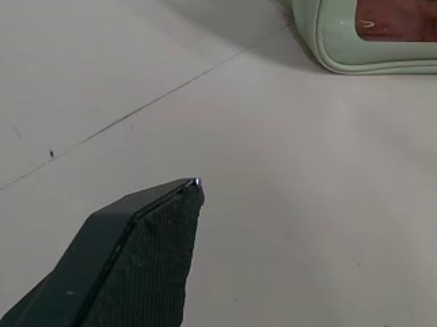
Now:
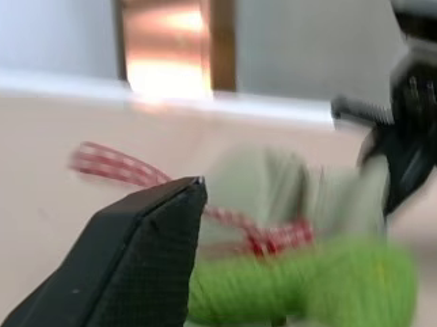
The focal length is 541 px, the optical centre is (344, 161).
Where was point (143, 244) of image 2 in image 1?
on the gripper
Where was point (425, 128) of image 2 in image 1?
out of view
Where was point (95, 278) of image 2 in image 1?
on the gripper
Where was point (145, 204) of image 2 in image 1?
on the gripper
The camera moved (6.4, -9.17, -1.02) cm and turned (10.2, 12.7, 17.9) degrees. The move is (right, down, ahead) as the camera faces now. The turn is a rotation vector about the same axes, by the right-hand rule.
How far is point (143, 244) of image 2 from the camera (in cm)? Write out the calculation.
In image 1: it moves with the camera, so can't triangulate
Depth ≈ 7.4 cm
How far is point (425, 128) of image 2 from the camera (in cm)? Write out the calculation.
In image 1: out of view, so can't triangulate
Depth ≈ 30.2 cm
